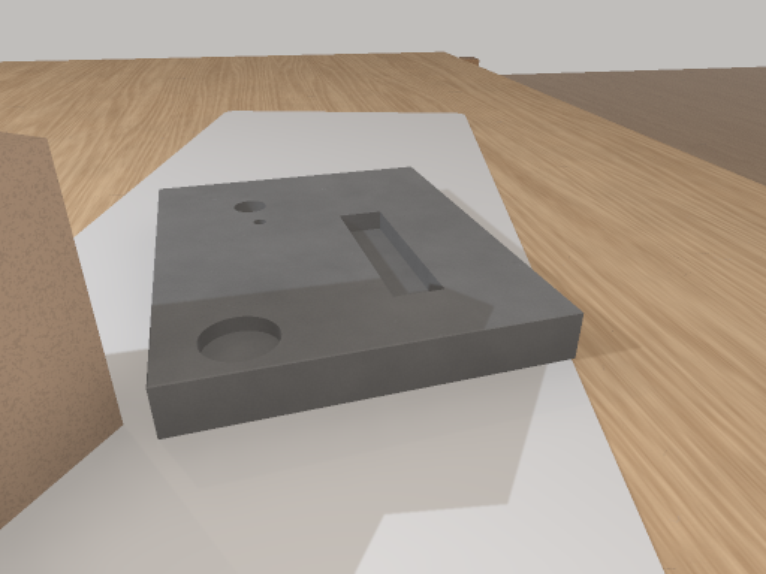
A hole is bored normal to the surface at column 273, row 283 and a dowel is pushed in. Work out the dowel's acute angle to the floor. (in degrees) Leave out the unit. 90
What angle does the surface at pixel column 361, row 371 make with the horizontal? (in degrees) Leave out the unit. 90
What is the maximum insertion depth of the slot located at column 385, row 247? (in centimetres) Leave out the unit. 1
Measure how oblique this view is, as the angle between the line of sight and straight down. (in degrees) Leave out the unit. 62
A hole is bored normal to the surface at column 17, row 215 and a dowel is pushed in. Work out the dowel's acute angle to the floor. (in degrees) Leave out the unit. 0
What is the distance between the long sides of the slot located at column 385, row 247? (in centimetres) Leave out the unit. 2
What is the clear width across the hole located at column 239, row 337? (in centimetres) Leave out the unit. 3
